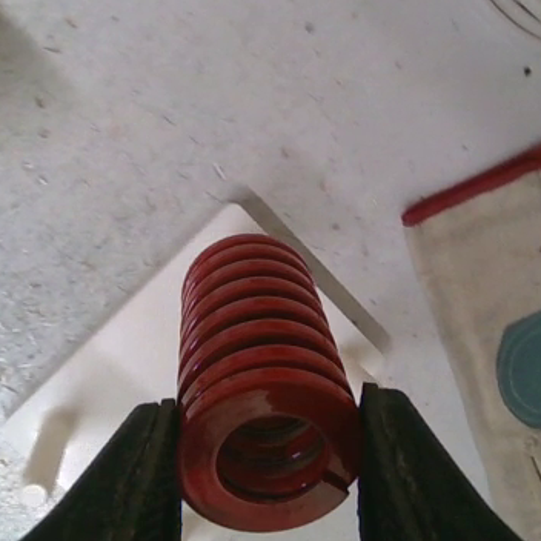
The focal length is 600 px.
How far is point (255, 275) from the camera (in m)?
0.119
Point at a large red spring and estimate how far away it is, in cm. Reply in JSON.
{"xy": [272, 435], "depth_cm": 9.9}
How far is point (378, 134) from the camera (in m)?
0.319
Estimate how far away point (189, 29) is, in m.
0.295
